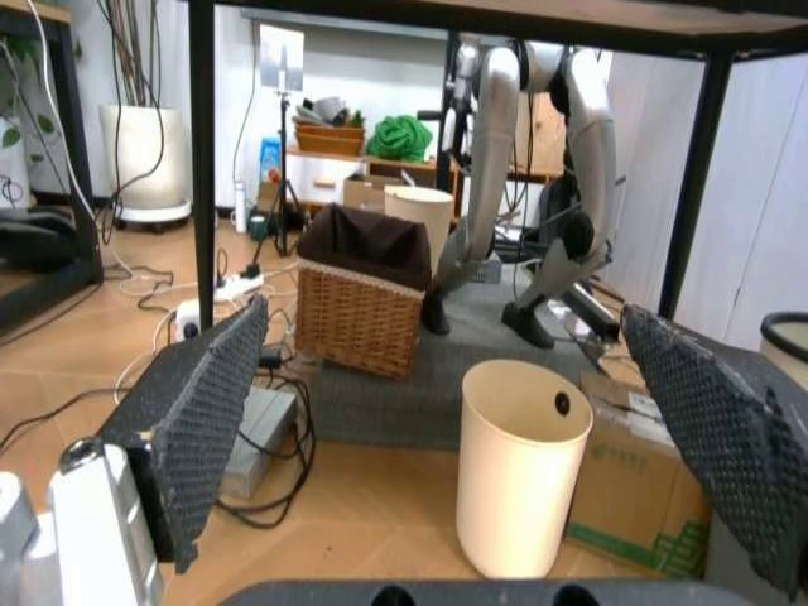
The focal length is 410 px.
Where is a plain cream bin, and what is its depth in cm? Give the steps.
Position in the image: (520, 462)
Edges: (459, 467), (577, 472)
Size in the image = √((577 - 459)² + (472 - 467)²) = 118 px
Physical size ≈ 19.8 cm
Depth = focal length × physical size / size in the image = 410 × 19.8 / 118 = 68.8 cm
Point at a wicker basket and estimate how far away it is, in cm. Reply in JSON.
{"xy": [360, 304], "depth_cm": 98.5}
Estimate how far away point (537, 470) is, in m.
0.642
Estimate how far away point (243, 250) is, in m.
2.201
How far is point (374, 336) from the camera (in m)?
1.007
